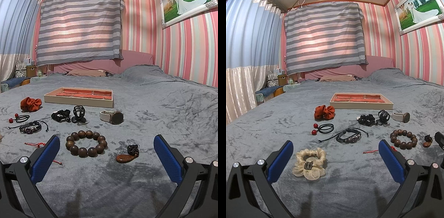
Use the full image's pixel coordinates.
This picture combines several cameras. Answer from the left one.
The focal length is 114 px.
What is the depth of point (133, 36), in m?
2.014
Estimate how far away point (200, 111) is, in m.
0.354
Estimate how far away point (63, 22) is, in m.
1.724
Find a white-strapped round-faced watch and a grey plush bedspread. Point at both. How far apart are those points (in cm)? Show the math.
White-strapped round-faced watch: at (112, 116), depth: about 35.2 cm
Grey plush bedspread: at (169, 105), depth: about 48.3 cm
Difference in the image plane: about 28.9 cm
Depth difference = 48.3 - 35.2 = 13.1 cm
Distance = sqrt(difference in the image plane^2 + depth difference^2) = sqrt(28.9^2 + 13.1^2) = 31.7 cm
